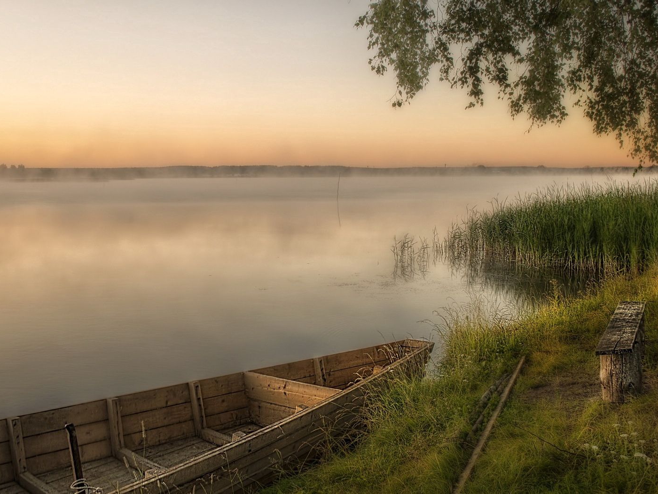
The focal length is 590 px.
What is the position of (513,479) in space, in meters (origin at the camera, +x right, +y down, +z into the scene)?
(1.32, 1.66, 4.21)

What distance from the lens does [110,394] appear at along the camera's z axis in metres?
10.0

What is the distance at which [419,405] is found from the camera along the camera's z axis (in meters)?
6.32

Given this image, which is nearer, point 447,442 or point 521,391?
point 447,442

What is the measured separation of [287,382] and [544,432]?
308 centimetres

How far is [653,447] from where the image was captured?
433 centimetres

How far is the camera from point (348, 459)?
5657 millimetres

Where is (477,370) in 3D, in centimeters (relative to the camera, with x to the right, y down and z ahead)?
(184, 154, 731)

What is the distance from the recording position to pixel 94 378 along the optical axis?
10.6 meters

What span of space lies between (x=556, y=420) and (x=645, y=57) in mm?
6346

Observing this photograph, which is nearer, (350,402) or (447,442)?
(447,442)

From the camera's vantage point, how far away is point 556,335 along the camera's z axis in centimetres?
814

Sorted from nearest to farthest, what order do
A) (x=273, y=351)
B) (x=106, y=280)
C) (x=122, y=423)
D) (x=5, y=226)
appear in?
1. (x=122, y=423)
2. (x=273, y=351)
3. (x=106, y=280)
4. (x=5, y=226)

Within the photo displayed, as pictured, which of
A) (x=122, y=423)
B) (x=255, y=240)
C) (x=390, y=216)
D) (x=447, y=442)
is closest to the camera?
(x=447, y=442)

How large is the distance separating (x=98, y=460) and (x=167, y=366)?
5234 millimetres

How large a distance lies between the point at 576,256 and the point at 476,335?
31.2 feet

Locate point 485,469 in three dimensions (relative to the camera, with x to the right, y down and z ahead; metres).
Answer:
(1.20, 1.70, 4.50)

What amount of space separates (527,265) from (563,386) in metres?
12.4

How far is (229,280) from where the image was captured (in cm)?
1951

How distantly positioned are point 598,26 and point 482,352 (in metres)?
5.10

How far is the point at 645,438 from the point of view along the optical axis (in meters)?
4.45

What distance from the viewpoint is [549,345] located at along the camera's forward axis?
306 inches

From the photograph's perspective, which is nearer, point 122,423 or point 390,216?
point 122,423
